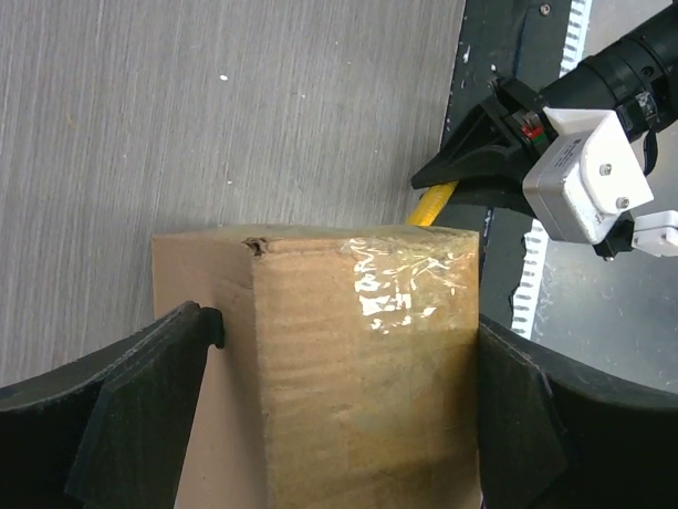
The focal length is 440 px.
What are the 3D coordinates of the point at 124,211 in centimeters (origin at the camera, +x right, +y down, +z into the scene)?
(-16.1, -3.2, 32.5)

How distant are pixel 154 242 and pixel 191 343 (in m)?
0.21

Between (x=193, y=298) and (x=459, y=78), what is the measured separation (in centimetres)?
32.0

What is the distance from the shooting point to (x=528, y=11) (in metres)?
0.40

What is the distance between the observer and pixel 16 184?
0.31 meters

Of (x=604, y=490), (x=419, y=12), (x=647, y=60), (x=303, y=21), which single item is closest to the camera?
(x=604, y=490)

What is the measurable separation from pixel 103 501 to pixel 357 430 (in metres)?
0.05

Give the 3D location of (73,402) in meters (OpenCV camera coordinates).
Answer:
(-0.044, 0.024, 0.071)

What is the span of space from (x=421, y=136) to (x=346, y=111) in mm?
71

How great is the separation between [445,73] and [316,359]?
1.151 ft

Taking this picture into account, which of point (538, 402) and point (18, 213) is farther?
point (18, 213)

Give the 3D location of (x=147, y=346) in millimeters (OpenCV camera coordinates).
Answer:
(-45, 22, 102)

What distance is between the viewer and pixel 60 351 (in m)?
0.32

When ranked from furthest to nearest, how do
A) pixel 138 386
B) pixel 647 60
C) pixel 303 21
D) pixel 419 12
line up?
1. pixel 419 12
2. pixel 303 21
3. pixel 647 60
4. pixel 138 386

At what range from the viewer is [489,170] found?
0.28 m

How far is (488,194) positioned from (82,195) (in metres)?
0.29

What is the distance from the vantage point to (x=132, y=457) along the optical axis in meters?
0.09

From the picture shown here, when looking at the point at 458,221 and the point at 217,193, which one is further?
the point at 458,221

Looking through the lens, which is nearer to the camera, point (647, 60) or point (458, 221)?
point (647, 60)

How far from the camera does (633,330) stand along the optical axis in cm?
45.0

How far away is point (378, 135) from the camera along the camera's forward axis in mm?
371

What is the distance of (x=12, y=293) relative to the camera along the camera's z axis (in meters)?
0.31

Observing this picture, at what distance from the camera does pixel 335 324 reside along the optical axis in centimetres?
10.2
